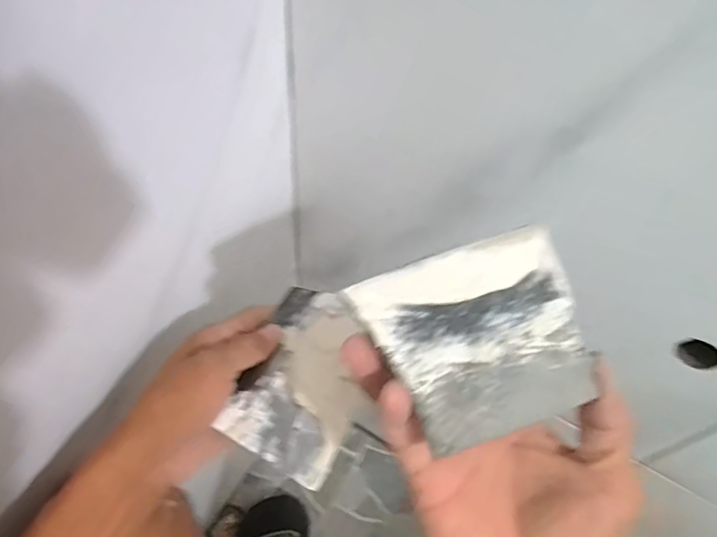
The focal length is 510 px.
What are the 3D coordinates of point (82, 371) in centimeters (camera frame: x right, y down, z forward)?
(-17.7, 6.6, 33.0)

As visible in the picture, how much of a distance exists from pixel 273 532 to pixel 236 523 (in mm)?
61

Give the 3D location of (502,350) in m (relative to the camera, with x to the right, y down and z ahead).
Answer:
(0.061, 0.035, 0.217)

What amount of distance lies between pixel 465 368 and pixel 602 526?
0.316 feet

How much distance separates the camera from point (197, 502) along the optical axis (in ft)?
2.250

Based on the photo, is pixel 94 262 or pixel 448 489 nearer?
pixel 448 489

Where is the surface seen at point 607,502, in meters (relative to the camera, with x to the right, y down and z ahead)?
(0.109, 0.102, 0.223)

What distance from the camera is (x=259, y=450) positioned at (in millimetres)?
311

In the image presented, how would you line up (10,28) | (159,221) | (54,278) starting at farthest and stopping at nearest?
(159,221) > (54,278) > (10,28)

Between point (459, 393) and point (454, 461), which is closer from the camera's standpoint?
point (459, 393)

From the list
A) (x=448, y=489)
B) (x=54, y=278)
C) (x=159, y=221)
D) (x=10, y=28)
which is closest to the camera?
(x=10, y=28)

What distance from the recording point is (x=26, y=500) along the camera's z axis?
33.0cm

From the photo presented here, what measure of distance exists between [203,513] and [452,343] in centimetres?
63.1

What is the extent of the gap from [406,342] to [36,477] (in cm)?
27.8

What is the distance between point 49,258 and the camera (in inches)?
10.79

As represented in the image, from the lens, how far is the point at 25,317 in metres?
0.280

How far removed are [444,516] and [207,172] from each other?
25.2cm

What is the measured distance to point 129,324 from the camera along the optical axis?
0.345 m

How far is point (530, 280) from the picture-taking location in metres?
0.230

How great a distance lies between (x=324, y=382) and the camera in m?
0.323

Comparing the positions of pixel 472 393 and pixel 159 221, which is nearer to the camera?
pixel 472 393

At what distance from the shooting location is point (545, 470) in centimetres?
24.0

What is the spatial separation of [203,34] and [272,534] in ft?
2.188
